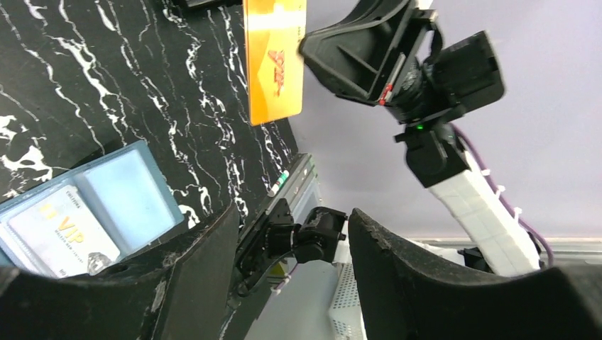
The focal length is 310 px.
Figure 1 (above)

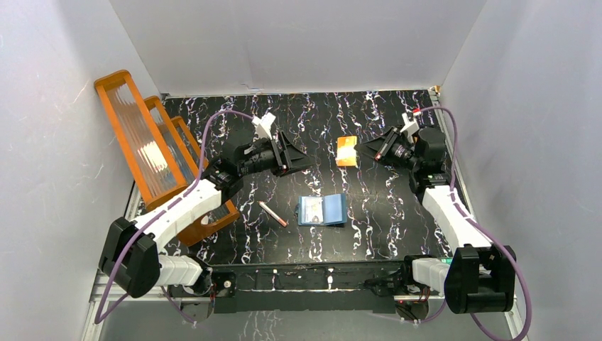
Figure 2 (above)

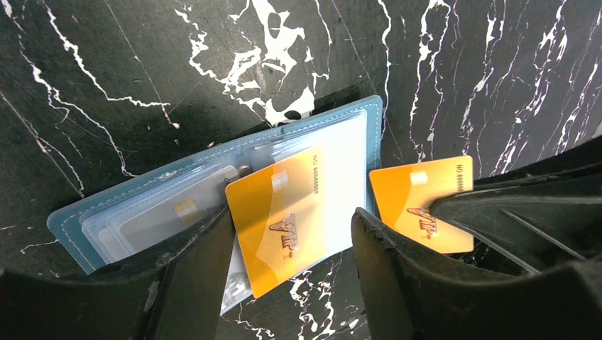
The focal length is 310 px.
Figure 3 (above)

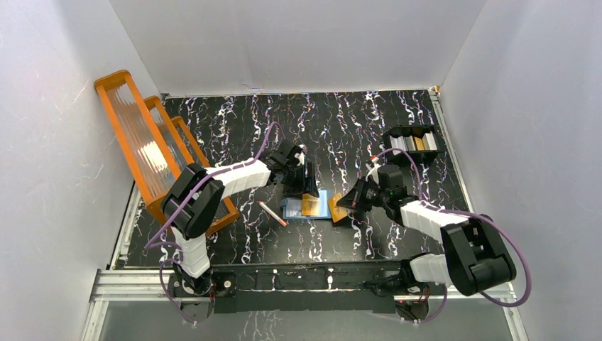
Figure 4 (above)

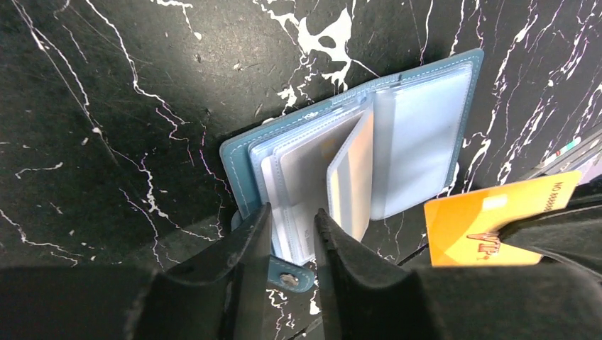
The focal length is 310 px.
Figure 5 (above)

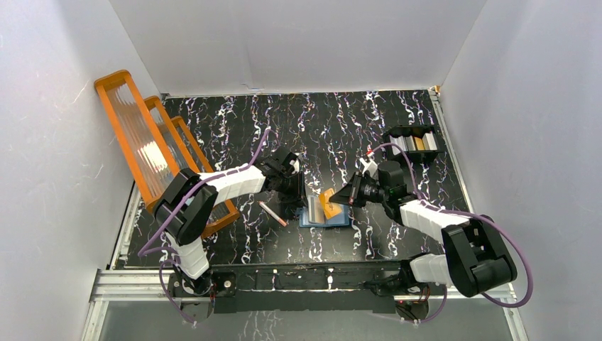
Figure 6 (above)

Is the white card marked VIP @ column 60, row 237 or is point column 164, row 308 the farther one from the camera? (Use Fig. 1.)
The white card marked VIP @ column 60, row 237
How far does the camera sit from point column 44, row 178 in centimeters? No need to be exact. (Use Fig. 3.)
Roughly 11 centimetres
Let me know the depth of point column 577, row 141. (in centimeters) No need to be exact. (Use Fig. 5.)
Roughly 42 centimetres
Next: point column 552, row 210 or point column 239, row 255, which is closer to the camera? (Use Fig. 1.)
Point column 239, row 255
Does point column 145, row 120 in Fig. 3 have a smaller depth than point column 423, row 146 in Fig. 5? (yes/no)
Yes
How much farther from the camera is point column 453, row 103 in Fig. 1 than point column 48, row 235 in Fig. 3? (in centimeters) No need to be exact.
20 centimetres
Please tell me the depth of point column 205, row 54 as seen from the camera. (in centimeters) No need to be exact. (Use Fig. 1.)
Roughly 48 centimetres
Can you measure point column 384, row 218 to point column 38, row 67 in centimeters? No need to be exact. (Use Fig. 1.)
Roughly 75 centimetres
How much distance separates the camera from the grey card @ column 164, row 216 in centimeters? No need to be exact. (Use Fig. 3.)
Roughly 13 centimetres
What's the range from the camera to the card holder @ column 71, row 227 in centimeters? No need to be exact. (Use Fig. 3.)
Roughly 12 centimetres
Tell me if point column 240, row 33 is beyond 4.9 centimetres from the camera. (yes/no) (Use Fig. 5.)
Yes
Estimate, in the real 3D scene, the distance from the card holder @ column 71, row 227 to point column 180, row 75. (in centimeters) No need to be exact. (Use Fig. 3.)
Roughly 7 centimetres
